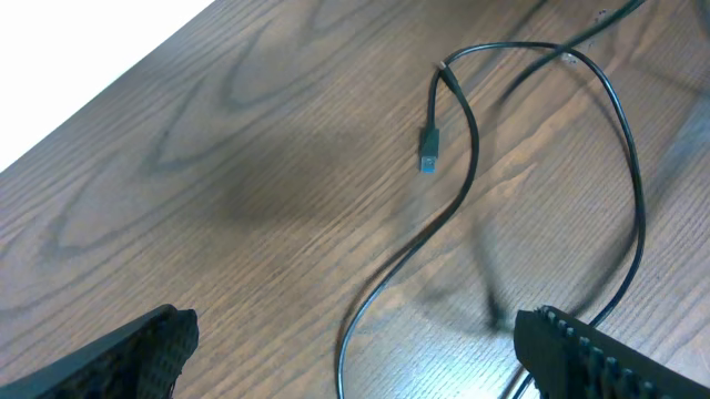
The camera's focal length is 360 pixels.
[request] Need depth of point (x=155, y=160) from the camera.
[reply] I'd estimate 0.335 metres.
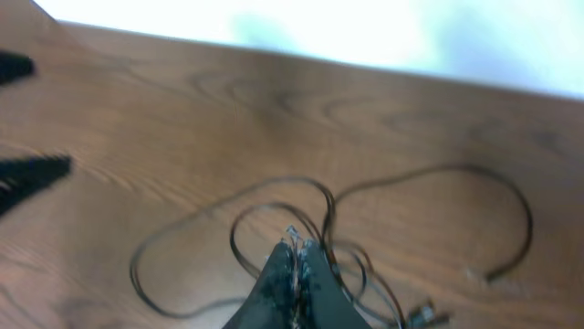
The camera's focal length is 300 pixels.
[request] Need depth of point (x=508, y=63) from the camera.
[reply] I'd estimate 0.440 metres.
